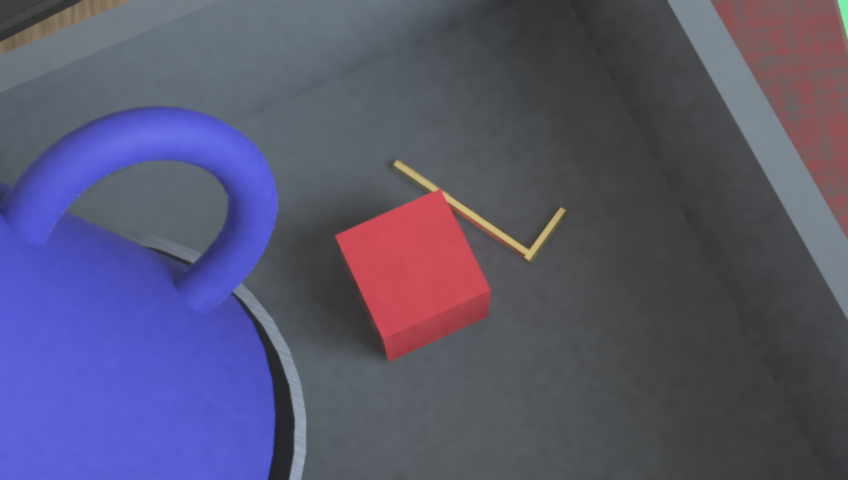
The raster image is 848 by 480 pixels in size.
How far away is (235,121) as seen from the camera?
1.270 feet

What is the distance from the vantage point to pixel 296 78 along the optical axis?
0.38m

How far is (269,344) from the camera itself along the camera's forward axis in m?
0.34

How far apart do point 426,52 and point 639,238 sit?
3.26 inches

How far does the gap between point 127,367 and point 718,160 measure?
15.8 cm

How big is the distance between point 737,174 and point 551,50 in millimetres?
89

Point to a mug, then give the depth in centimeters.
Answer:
(132,317), 25.6 centimeters

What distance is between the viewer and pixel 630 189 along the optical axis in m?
0.38

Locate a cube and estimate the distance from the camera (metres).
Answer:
[414, 274], 0.343 metres

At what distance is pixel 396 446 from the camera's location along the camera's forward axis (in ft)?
1.18

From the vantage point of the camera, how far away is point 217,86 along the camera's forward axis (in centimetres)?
36.1

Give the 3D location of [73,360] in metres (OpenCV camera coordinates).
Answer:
(-0.062, 0.021, 0.237)

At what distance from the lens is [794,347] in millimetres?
336

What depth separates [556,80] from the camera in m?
0.39

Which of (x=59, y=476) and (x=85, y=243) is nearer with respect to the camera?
(x=59, y=476)

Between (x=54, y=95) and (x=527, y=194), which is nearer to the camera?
(x=54, y=95)

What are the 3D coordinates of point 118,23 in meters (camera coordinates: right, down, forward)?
(-0.073, -0.052, 0.319)

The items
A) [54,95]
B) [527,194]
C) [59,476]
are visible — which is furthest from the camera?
[527,194]
